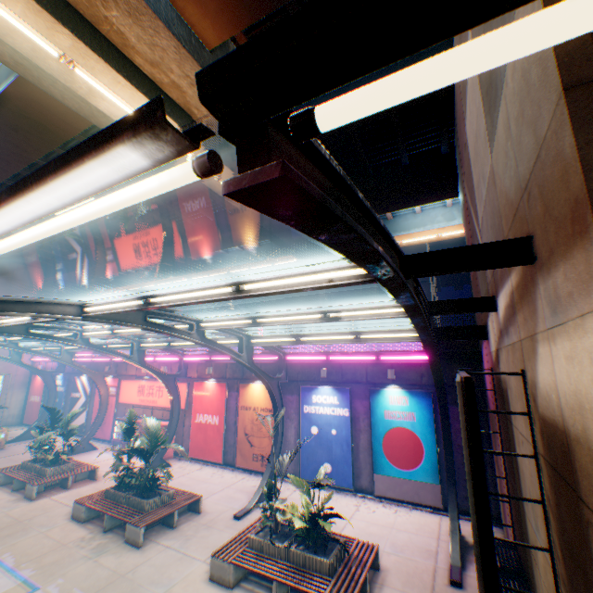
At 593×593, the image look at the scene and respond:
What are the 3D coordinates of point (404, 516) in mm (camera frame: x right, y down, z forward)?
(4118, 8396, 11312)

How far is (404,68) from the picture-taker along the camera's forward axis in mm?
11492

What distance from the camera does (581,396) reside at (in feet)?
7.61

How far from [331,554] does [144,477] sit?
7393mm

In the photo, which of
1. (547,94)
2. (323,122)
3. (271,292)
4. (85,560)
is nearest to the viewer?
(323,122)

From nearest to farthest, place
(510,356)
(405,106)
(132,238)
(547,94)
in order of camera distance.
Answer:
(547,94)
(510,356)
(405,106)
(132,238)

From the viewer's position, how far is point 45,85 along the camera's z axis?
8.09 meters

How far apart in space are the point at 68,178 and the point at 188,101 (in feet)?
29.6

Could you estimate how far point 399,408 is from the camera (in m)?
12.9

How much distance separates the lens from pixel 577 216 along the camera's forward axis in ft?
6.69

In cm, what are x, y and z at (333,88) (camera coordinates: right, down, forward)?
(11, -65, 93)

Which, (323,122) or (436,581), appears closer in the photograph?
(323,122)

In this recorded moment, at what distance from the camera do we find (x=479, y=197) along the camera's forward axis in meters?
6.86

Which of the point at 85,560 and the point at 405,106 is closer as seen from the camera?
the point at 85,560

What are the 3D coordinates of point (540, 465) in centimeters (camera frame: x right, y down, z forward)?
(320, 222, 389)

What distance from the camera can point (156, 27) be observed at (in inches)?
263

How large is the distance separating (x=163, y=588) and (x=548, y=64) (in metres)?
12.0

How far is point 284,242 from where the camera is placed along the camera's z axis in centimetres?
1842

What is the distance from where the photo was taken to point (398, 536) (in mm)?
10023

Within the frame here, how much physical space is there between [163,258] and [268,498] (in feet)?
65.9

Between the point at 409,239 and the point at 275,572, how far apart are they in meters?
18.3

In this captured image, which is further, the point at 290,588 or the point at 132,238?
the point at 132,238

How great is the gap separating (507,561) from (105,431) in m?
24.4
